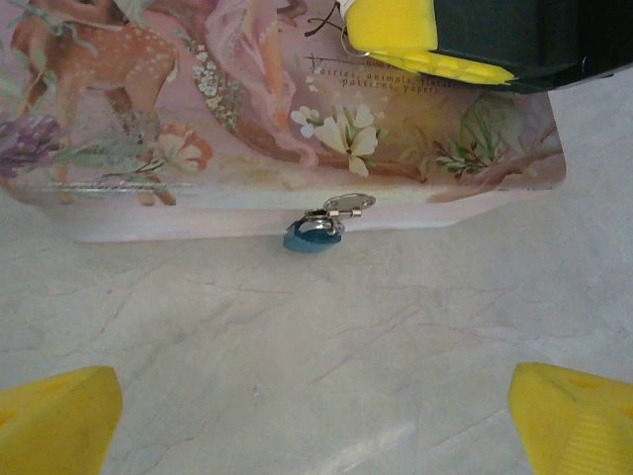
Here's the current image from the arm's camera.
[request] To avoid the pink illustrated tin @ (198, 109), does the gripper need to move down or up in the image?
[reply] Down
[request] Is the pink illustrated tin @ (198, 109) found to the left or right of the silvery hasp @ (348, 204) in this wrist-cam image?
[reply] Left
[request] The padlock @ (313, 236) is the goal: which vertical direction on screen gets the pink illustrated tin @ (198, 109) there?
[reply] Down
